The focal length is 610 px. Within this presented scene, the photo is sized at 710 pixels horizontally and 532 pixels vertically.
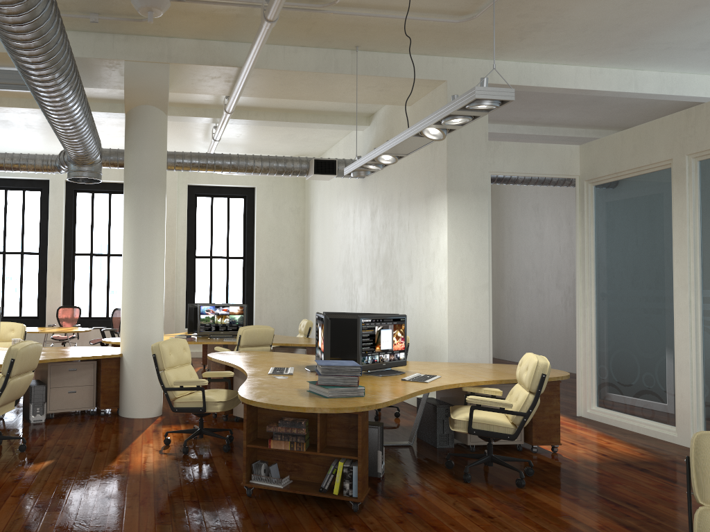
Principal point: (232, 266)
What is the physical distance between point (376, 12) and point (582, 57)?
3004mm

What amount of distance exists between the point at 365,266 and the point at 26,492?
710 cm

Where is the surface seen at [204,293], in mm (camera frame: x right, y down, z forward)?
(-994, 973, 21847)

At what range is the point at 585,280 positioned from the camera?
765 centimetres

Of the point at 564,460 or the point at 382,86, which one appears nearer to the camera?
the point at 564,460

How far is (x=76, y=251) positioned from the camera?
789 inches

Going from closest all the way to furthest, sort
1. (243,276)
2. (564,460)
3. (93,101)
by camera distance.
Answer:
1. (564,460)
2. (93,101)
3. (243,276)

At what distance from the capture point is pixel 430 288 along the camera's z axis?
7904mm

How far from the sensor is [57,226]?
13620 millimetres

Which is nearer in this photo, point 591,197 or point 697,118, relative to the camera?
point 697,118

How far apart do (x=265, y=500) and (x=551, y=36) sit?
6.03 meters

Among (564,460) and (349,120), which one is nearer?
(564,460)

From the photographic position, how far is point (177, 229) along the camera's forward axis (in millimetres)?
13982

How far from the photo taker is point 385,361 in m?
5.81

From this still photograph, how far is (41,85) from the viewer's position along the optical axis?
555cm

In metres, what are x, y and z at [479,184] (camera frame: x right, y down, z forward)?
(3.05, -1.01, 7.59)

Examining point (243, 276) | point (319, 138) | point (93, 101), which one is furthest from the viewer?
point (243, 276)

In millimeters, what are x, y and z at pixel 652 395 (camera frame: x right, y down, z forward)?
(4575, 1409, 6699)

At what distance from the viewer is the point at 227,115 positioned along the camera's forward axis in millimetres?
8733

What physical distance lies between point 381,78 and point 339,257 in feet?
15.4

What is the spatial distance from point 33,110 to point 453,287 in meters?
6.74

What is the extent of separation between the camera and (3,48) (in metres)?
6.88

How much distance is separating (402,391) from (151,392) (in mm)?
3404
